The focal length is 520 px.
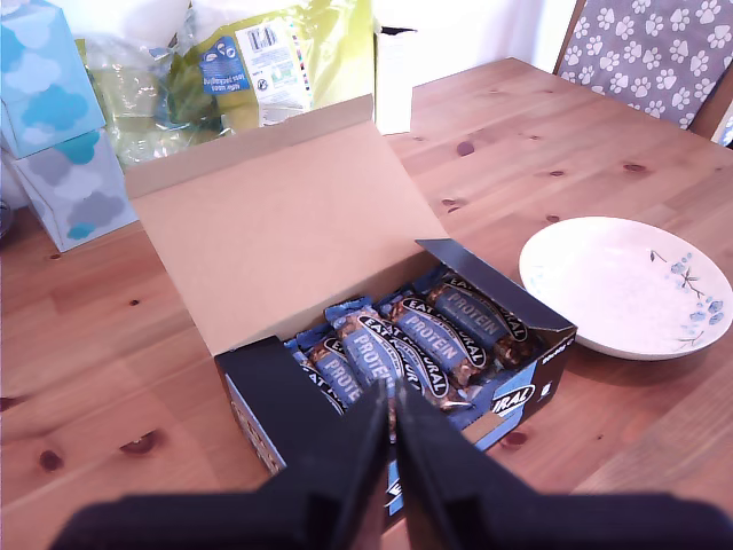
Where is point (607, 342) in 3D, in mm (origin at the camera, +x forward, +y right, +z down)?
(478, 214, 56)

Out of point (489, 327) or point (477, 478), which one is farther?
point (489, 327)

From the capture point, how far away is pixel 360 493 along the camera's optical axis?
8.8cm

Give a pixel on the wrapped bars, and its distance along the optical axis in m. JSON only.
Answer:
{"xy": [400, 344], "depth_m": 0.415}

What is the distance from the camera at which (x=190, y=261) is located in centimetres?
39.7

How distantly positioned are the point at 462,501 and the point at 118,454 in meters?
0.42

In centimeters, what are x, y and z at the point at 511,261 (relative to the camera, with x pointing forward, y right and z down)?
(57.8, 15.3, -2.2)

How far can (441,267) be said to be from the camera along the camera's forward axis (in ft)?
1.59

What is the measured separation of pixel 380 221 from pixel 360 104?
0.11 meters

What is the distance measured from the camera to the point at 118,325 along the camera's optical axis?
1.694ft

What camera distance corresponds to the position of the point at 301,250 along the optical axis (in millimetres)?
427

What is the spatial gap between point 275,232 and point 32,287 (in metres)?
0.32

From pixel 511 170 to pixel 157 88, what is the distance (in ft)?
1.52

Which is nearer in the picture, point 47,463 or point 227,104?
point 47,463

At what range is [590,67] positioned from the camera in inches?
35.78

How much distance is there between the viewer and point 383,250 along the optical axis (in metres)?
0.45

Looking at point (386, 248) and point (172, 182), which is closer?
point (172, 182)

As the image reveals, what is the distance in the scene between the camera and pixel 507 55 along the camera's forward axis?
1.02 m
